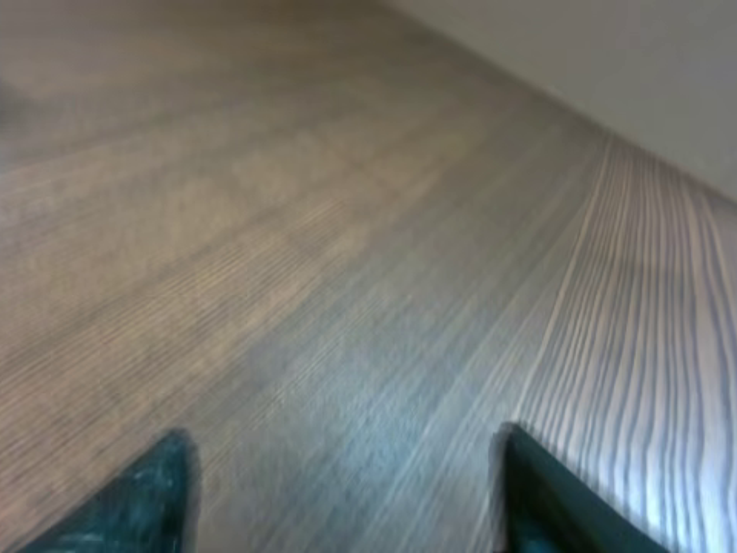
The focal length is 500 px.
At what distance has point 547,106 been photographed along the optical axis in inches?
26.85

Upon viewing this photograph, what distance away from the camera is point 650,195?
1.916 feet

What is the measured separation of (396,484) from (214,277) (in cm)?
12.8

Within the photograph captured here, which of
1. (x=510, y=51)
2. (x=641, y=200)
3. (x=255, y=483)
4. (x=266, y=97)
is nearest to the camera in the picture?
(x=255, y=483)

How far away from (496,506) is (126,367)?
16.4 cm

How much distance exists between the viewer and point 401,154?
0.416 metres

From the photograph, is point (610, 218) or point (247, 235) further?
point (610, 218)

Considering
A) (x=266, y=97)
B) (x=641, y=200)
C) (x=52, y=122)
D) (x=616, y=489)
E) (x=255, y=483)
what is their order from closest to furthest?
1. (x=255, y=483)
2. (x=616, y=489)
3. (x=52, y=122)
4. (x=266, y=97)
5. (x=641, y=200)

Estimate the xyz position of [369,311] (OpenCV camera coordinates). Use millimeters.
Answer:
(0, 19, 269)

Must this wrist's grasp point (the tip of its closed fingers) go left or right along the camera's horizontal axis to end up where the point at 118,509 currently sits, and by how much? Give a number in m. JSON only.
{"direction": "left", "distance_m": 0.031}

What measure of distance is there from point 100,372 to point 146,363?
1.7cm

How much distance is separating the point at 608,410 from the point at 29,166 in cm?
33.9

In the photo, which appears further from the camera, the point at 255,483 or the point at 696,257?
the point at 696,257

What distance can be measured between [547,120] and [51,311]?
603 mm

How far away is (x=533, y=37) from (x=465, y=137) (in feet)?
1.056

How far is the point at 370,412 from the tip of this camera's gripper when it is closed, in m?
0.131

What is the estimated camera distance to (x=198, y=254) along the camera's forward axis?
0.250m

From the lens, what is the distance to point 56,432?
166mm

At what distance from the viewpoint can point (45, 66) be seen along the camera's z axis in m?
0.312

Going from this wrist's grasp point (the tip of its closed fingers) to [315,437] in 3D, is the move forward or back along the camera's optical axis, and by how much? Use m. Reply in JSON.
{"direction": "forward", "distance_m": 0.109}

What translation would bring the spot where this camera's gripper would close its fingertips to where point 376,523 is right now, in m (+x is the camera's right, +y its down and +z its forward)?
(0.008, 0.060, 0.093)

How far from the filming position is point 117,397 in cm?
18.3

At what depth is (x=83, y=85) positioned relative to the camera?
1.029 ft

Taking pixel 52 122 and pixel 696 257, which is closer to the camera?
pixel 52 122

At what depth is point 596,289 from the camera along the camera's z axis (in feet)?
1.249

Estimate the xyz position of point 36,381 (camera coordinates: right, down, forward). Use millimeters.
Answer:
(-121, 38, 175)

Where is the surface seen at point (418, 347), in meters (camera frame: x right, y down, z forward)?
(0.026, 0.037, 0.263)
